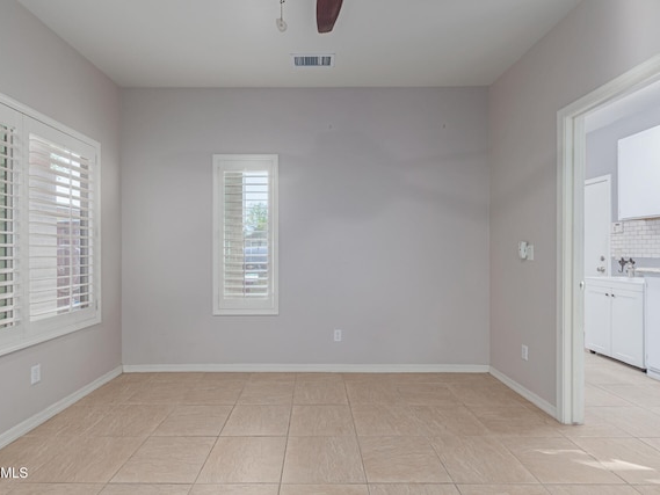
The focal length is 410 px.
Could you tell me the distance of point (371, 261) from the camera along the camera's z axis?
4.37 metres

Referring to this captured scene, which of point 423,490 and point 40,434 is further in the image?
point 40,434

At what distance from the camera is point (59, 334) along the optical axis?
10.4 ft

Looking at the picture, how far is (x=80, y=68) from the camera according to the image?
3.53 meters

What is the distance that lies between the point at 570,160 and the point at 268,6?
243 centimetres

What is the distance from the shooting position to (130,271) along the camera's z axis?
167 inches

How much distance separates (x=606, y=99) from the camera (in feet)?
8.92

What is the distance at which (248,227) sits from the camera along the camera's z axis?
4306 mm

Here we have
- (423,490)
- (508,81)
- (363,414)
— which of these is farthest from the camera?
(508,81)

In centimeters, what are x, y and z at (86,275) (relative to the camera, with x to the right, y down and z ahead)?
(-216, 25, 360)

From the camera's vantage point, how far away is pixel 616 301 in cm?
473

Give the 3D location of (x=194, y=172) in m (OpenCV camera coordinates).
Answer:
(-1.42, -0.79, 4.29)

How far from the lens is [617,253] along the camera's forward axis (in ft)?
17.5

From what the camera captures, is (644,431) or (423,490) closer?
(423,490)

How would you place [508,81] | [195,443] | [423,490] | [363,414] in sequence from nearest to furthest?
[423,490] → [195,443] → [363,414] → [508,81]

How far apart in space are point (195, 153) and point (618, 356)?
514cm

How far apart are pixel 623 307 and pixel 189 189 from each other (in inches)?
191

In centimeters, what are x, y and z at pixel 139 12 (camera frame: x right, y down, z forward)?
(-136, -168, 291)

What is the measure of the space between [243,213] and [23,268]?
1990 millimetres

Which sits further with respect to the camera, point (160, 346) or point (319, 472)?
point (160, 346)

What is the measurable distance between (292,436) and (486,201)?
9.95 feet

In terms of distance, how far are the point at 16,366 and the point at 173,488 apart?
147 cm

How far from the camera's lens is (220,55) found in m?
3.58
